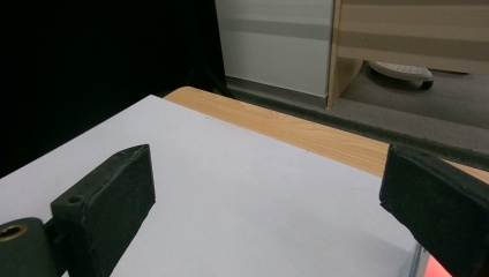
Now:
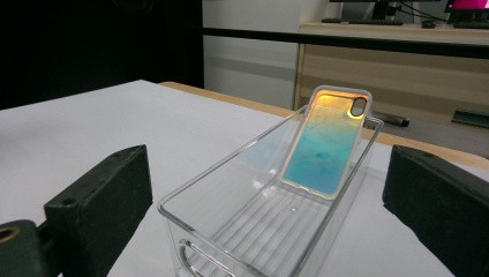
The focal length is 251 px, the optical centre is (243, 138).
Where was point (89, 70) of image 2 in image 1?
[95, 65]
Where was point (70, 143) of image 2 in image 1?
hidden
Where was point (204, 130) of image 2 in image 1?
[244, 212]
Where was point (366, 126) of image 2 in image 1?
out of view
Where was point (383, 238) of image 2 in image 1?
out of view
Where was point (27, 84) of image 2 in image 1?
[34, 96]
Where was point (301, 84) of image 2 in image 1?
[338, 43]
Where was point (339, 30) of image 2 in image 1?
out of view
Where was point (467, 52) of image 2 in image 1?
out of view
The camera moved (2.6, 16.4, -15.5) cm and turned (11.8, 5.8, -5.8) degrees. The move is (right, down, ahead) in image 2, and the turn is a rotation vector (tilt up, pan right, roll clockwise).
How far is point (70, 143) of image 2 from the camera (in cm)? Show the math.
Match in image 1: hidden, so can't triangulate
Estimated depth ~ 38.8 cm
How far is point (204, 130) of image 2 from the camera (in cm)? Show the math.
Match in image 1: (244, 212)
Lens distortion: small
Corrected for the turn = (244, 212) rotated by (-11.8, -5.8, 5.8) degrees = (206, 272)
Parallax in y = 272 - 130 = 142 px
Pixels from centre = 272 - 138 = 134 px
Depth = (focal length * move down - pixels from centre * move ahead) / parallax = (251 * 16.4 - 134 * (-15.5)) / 142 = (4116.4 - (-2077)) / 142 = 6193.4 / 142 = 43.6 cm
